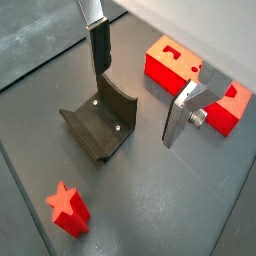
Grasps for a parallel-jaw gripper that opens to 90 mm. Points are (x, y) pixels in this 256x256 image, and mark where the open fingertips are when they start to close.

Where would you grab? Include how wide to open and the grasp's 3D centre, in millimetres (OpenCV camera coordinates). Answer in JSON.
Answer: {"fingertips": [[51, 235], [84, 186]], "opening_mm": 57, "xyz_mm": [-74, 80, 203]}

